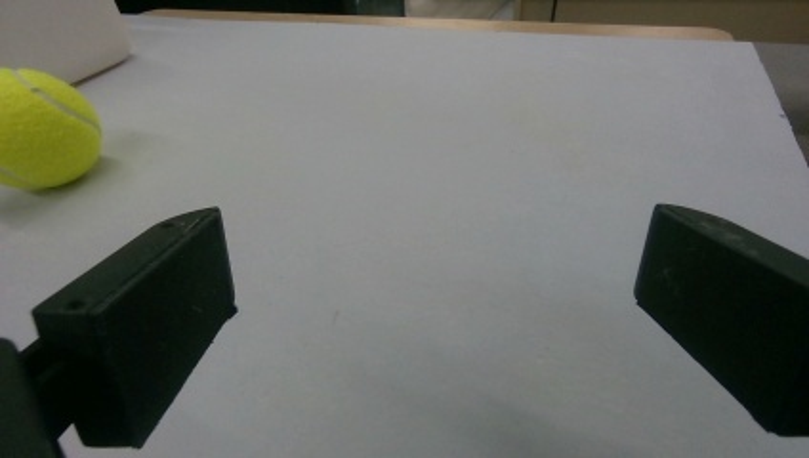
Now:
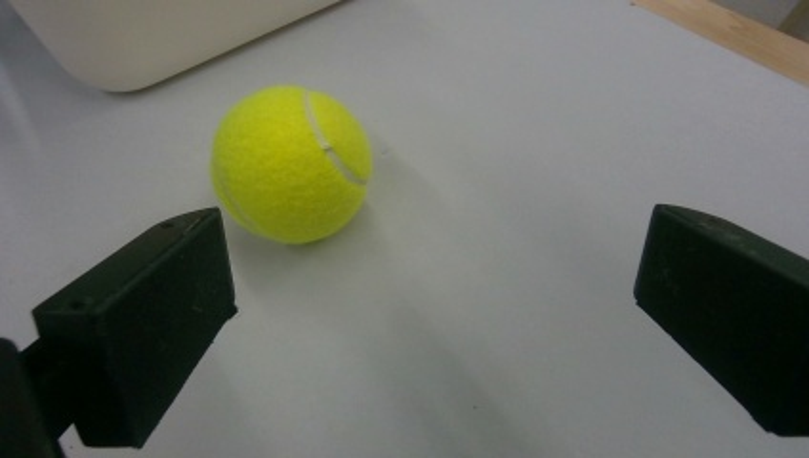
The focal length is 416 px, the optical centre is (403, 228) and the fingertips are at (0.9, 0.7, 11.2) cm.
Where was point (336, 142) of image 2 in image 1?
[43, 86]
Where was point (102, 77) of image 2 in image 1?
out of view
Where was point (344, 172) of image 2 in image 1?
[57, 105]
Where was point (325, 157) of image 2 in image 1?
[33, 94]
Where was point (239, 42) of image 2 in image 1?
out of view
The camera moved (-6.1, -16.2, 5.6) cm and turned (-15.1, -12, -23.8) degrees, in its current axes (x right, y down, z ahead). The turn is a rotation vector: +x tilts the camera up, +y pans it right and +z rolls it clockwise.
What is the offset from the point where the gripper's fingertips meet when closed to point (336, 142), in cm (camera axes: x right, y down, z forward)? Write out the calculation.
In image 1: (43, 86)
Lens distortion: small
Corrected for the turn = (43, 86) rotated by (15.1, 12, 23.8) degrees = (234, -147)
Shift in y = -147 − 142 = -289 px
Pixels from centre = -147 − 228 = -375 px
Depth = (focal length × move down − pixels from centre × move ahead) ÷ shift = (416 × (-16.2) − (-375) × 5.6) ÷ (-289) = (-6739.2 − (-2100)) ÷ (-289) = -4639.2 ÷ (-289) = 16.1 cm
Right of the camera = (x − centre x) × depth ÷ focal length = (336 − 403) × 16.1 ÷ 416 = -2.6 cm
Down from the camera = (y − centre y) × depth ÷ focal length = (142 − 228) × 16.1 ÷ 416 = -3.3 cm
From the fingertips = (right, down, depth) − fingertips = (-2.6, -3.3, 16.1) − (0.9, 0.7, 11.2) = (-3.5, -4.0, 4.9) cm
Between the fingers? no
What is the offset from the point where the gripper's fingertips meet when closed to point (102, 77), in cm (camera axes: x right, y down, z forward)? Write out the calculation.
In image 1: out of view, so can't triangulate
Depth by eye ≈ 23.4 cm
Right of the camera ≈ -17.2 cm
Down from the camera ≈ -8.6 cm
From the fingertips = (right, down, depth) − fingertips = (-17.2, -8.6, 23.4) − (0.9, 0.7, 11.2) = (-18.1, -9.3, 12.2) cm
Between the fingers? no
